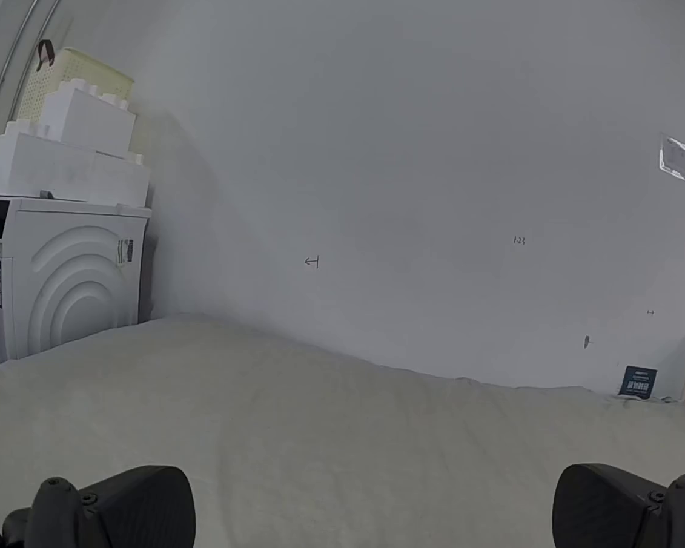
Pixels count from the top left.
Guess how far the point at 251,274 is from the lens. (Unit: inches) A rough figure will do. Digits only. 45
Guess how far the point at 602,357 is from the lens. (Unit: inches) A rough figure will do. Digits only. 38
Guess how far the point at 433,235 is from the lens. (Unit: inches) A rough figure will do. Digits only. 41
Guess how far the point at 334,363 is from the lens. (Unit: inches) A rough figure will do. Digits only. 36
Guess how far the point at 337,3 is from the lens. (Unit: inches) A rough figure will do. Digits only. 41
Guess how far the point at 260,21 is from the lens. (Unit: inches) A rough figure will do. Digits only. 43
